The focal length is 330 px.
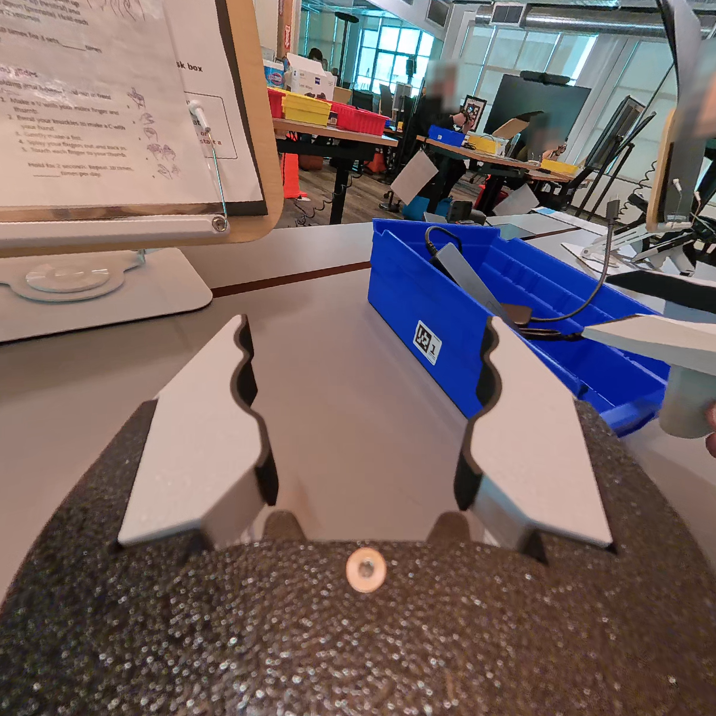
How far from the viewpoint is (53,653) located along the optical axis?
1.89 inches

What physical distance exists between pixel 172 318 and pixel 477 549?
34.6cm

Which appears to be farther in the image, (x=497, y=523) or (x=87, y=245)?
(x=87, y=245)

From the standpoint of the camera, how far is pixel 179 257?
1.356 feet

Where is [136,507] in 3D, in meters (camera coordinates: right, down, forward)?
(-0.042, 0.028, 0.065)

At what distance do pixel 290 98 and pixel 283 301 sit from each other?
1635mm

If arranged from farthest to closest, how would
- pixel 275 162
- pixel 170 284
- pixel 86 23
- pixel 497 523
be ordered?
1. pixel 170 284
2. pixel 275 162
3. pixel 86 23
4. pixel 497 523

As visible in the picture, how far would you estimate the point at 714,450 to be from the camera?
0.182 metres

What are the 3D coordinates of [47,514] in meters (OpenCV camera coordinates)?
(-0.165, 0.082, 0.182)

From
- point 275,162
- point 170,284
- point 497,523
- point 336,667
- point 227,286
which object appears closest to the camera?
point 336,667

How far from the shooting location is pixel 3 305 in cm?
28.9

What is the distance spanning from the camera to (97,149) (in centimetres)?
22.0

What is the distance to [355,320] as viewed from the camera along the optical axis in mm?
388

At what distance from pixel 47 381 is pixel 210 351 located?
0.225 metres

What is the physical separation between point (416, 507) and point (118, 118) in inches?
13.24

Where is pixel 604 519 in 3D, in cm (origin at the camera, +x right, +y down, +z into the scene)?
(4.6, 3.0, 6.0)

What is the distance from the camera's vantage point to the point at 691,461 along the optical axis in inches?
12.13

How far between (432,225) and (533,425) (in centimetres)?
37.8

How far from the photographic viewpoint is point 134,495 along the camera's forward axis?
0.219ft

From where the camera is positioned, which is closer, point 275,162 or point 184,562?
point 184,562

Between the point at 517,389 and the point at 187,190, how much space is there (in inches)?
11.03

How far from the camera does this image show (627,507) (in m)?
0.062

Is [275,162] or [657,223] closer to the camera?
[275,162]
